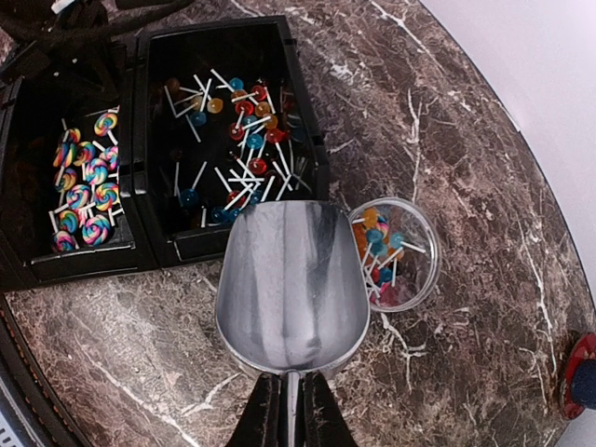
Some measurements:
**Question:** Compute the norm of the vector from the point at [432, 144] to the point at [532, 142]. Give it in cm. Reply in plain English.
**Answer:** About 24 cm apart.

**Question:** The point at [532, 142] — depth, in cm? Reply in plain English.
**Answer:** Somewhere near 41 cm.

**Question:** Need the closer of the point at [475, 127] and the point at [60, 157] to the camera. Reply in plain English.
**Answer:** The point at [60, 157] is the nearer one.

